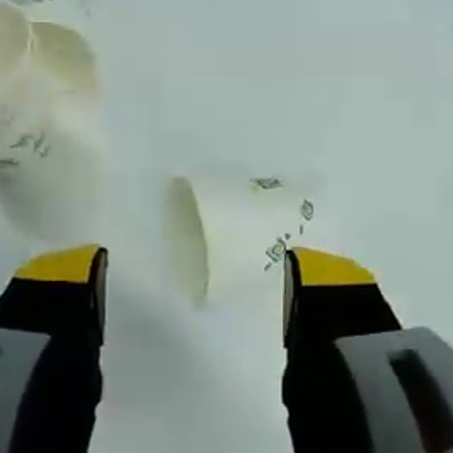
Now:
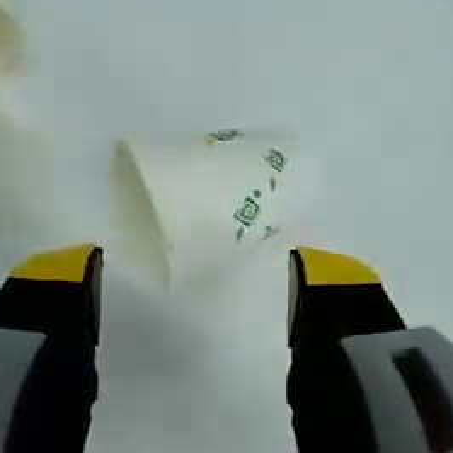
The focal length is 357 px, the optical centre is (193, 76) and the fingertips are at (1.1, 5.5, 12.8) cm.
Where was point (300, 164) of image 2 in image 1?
[324, 213]
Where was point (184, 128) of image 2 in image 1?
[233, 165]
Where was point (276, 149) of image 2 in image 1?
[309, 200]
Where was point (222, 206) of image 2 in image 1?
[257, 243]
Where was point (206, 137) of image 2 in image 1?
[252, 182]
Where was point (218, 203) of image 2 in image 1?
[255, 241]
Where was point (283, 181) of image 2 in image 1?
[309, 228]
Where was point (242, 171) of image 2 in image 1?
[278, 216]
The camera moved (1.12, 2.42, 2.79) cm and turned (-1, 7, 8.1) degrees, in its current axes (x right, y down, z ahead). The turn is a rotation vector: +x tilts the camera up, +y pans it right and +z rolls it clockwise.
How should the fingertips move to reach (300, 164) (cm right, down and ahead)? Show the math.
Same point in image 1: (324, 213)
Lens distortion: too large to triangulate
Estimated depth ~ 16.4 cm
Right of the camera ~ 5.2 cm
Down from the camera ~ 4.3 cm
Offset = (right, down, depth) - fingertips = (5.2, 4.3, 16.4) - (1.1, 5.5, 12.8) = (4.1, -1.2, 3.6) cm
Is that point where the fingertips would close? no
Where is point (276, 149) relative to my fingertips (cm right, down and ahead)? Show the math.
Same point in image 1: (309, 200)
Lens distortion: too large to triangulate
Estimated depth ~ 16.3 cm
Right of the camera = (x - centre x) * depth / focal length = (276 - 193) * 16.3 / 357 = 3.8 cm
Down from the camera = (y - centre y) * depth / focal length = (149 - 76) * 16.3 / 357 = 3.3 cm
Offset = (right, down, depth) - fingertips = (3.8, 3.3, 16.3) - (1.1, 5.5, 12.8) = (2.7, -2.2, 3.5) cm
Is that point where the fingertips would close? no
